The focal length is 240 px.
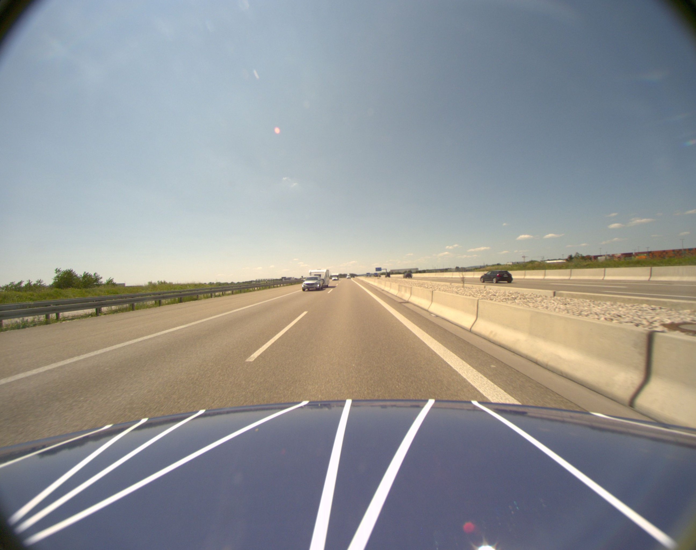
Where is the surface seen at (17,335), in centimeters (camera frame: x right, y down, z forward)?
(-1176, 202, 864)

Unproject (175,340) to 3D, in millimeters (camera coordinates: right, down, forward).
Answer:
(-4887, 1773, 6871)

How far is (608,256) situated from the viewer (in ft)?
87.9

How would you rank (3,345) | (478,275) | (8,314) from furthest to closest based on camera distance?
(478,275)
(8,314)
(3,345)

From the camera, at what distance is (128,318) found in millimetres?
11662

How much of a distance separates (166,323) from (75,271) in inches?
3940

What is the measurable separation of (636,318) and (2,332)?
749 inches

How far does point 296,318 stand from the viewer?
9.85 meters

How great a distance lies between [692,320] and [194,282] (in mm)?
53200

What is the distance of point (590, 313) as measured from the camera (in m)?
5.02

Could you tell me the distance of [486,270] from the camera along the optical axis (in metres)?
50.0

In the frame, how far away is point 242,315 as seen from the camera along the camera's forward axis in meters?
11.0

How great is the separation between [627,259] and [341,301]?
30396mm

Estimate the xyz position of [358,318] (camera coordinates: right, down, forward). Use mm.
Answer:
(344, 1546, 9390)

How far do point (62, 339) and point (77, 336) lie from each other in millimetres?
381

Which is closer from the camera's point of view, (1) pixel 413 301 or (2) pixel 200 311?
(1) pixel 413 301

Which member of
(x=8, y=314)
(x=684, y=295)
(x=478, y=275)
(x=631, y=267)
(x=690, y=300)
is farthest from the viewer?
(x=478, y=275)

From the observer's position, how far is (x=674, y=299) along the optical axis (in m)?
10.2

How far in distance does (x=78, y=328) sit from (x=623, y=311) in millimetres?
16527

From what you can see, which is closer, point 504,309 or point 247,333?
point 504,309

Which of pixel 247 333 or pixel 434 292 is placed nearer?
pixel 247 333

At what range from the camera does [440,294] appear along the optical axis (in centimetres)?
997

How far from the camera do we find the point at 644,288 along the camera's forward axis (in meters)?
14.9
